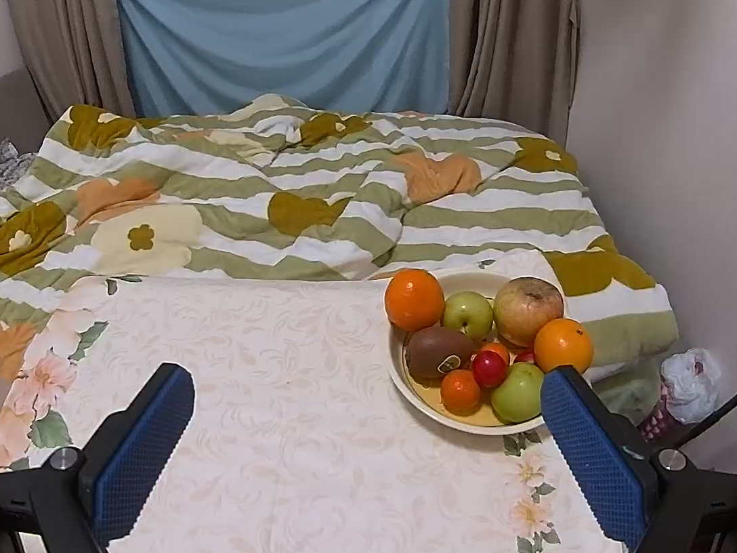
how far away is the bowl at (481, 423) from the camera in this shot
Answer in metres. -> About 0.340m.
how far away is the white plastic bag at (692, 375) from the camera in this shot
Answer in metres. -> About 0.613m.
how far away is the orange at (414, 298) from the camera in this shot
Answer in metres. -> About 0.376m.
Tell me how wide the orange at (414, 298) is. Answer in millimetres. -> About 56mm.
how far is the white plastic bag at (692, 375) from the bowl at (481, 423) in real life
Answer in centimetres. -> The distance is about 62.3cm.
